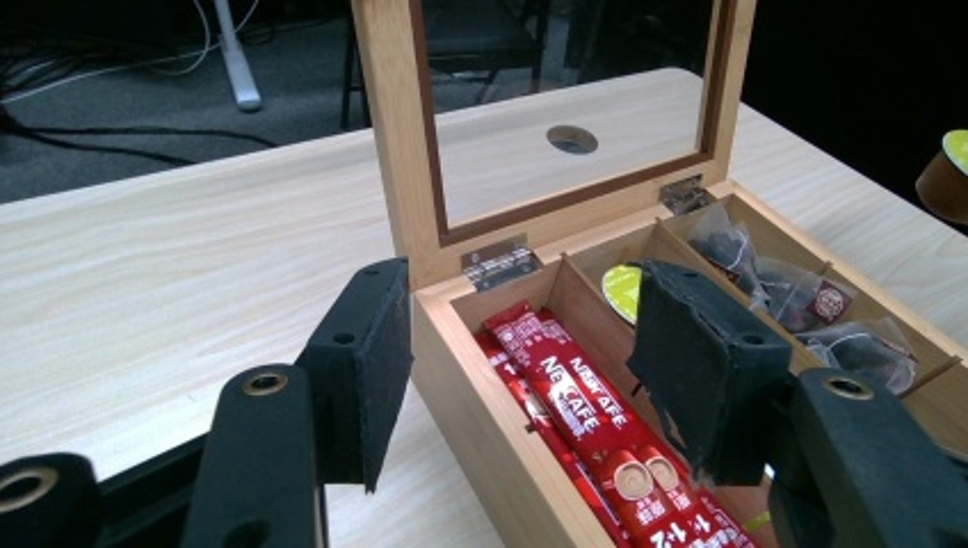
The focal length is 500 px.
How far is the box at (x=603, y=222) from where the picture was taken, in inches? about 10.8 in
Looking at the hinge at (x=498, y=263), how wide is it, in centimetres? about 1.8 cm
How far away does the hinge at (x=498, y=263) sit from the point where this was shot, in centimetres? about 24.4 cm
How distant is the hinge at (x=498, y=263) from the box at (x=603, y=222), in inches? about 2.8 in
